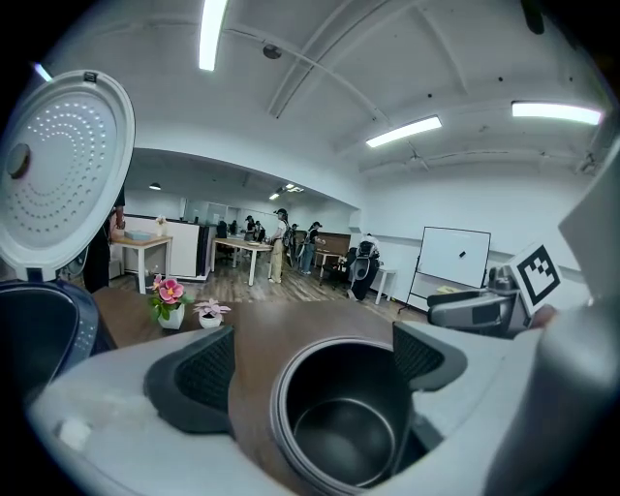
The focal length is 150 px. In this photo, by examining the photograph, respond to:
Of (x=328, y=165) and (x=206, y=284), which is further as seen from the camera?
(x=328, y=165)

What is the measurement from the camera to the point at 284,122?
7.611 ft

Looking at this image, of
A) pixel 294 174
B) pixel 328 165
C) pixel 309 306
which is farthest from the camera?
pixel 328 165

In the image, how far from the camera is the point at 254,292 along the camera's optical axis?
230.6cm

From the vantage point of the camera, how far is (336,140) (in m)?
2.846

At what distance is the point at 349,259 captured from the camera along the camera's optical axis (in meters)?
3.526

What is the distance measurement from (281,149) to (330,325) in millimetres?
3081

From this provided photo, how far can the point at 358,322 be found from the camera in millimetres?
560

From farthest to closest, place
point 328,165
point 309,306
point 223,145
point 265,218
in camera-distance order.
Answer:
point 265,218 > point 328,165 > point 223,145 > point 309,306

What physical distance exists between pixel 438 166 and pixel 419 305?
2.869 m

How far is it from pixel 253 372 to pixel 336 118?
3.444 meters

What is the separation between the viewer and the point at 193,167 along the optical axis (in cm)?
341.3

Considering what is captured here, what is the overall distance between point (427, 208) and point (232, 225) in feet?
17.402

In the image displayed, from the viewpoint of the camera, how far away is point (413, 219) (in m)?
2.704

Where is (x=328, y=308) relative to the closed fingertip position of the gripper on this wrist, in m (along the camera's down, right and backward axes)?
(0.201, 0.051, -0.539)

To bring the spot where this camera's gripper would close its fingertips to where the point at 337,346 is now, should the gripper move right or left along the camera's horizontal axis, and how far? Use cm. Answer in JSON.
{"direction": "right", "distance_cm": 2.7}

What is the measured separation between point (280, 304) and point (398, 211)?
10.938 ft

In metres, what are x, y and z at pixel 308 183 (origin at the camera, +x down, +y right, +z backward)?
(-1.465, -0.157, -2.883)

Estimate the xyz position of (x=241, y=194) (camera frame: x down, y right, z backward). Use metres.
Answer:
(-2.001, -2.507, -4.424)

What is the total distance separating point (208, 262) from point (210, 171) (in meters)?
3.358

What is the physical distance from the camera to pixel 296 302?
0.649 metres

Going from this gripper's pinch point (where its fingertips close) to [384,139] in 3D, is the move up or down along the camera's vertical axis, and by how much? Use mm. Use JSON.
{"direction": "up", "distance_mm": 1817}

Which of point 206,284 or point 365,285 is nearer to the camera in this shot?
point 206,284

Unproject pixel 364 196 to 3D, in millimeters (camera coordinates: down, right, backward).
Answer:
(-1564, 1325, -3727)

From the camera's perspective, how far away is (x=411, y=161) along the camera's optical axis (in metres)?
2.370

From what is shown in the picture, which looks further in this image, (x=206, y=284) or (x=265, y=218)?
(x=265, y=218)

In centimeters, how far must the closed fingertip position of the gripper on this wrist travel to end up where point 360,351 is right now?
17.0
